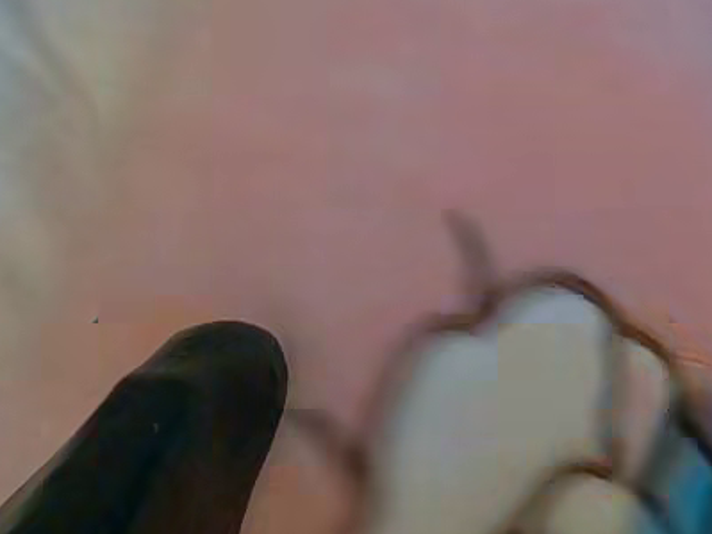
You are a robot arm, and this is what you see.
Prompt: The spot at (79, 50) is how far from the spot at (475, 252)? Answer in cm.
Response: It's about 20.9 centimetres.

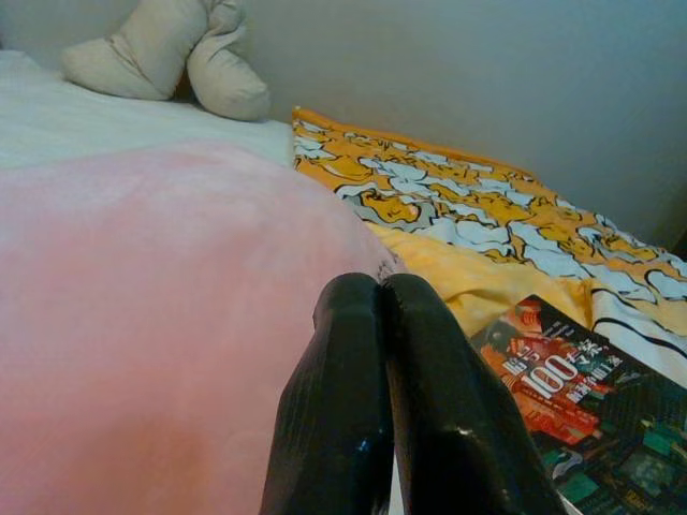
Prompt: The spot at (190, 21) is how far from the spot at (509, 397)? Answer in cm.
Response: It's about 116.9 centimetres.

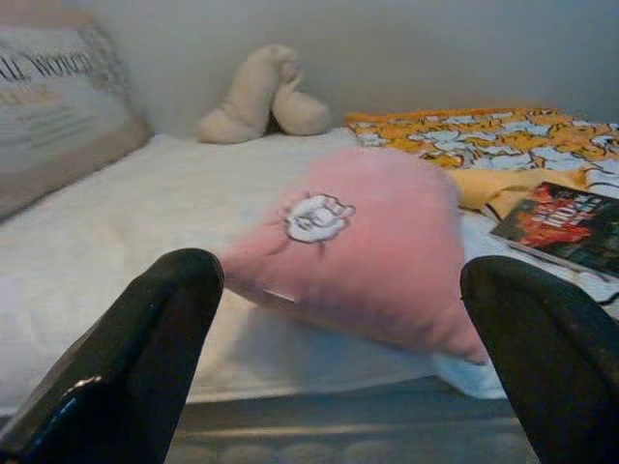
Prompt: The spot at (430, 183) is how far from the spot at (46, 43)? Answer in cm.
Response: It's about 117.5 centimetres.

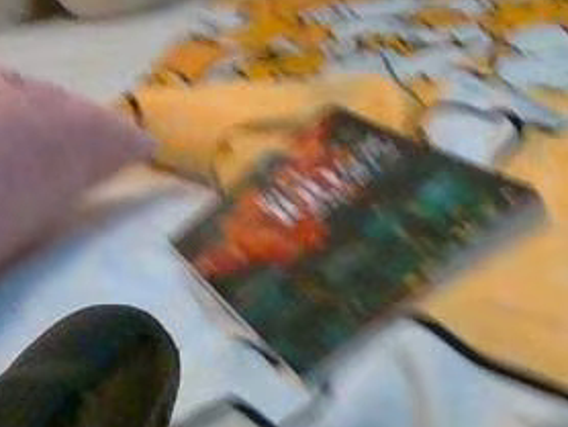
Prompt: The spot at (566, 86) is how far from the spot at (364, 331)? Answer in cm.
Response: It's about 43.1 centimetres.

